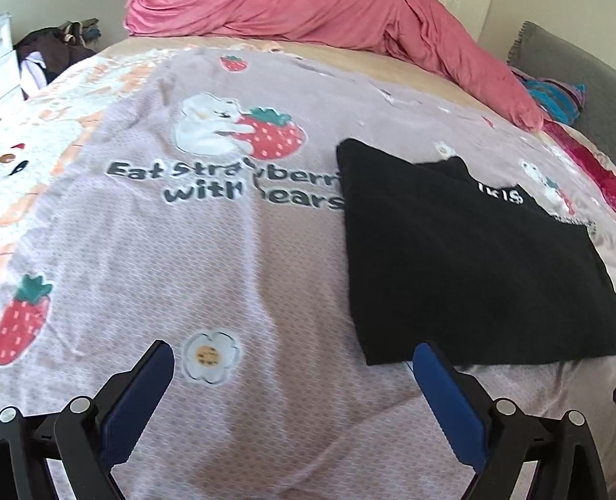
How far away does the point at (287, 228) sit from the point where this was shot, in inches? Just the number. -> 8.9
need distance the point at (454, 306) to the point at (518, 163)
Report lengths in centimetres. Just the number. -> 46.1
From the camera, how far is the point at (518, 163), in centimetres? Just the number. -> 45.4
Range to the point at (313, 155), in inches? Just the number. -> 11.9
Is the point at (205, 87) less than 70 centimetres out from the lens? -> Yep
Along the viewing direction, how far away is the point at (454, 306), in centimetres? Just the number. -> 18.7
